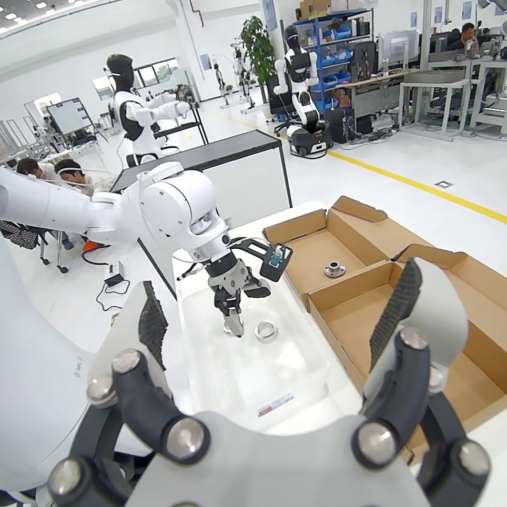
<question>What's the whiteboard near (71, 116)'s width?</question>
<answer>0.51 m</answer>
